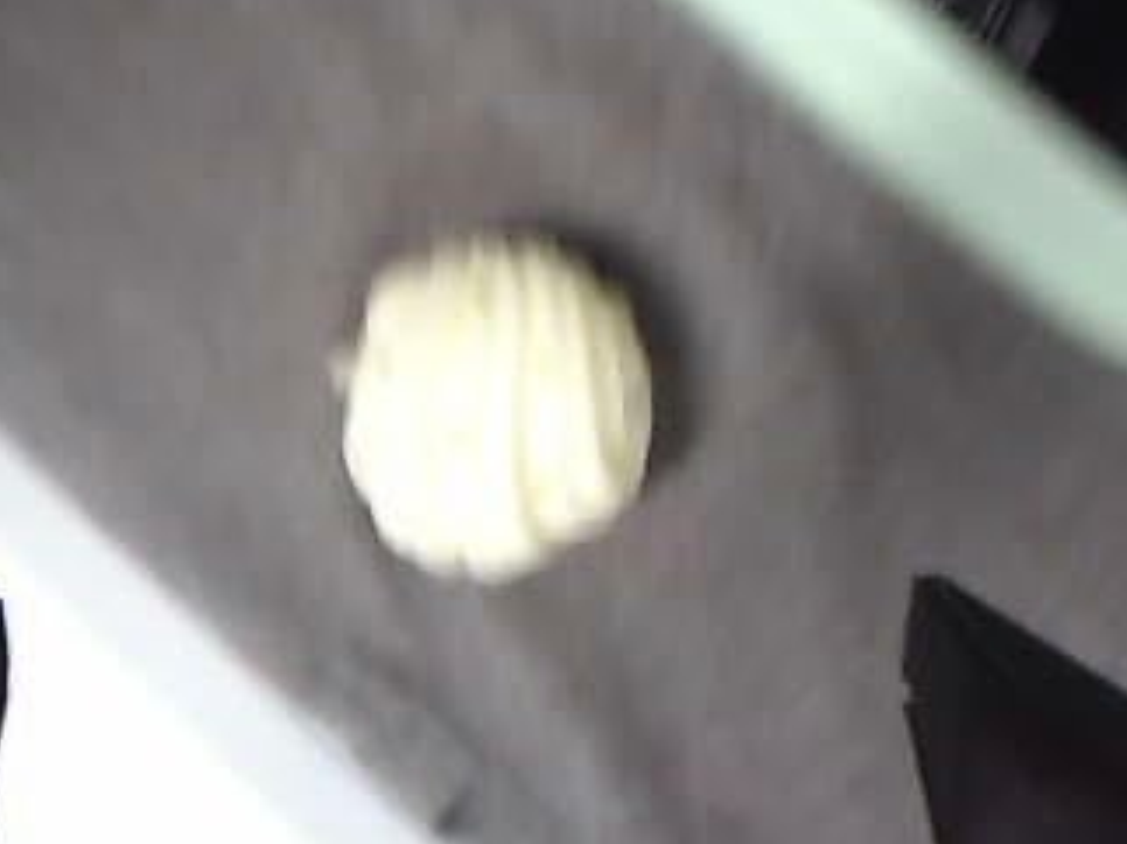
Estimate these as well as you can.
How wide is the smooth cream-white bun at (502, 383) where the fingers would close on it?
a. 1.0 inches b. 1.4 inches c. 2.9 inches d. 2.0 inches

d

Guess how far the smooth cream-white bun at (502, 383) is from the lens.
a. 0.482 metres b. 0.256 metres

b

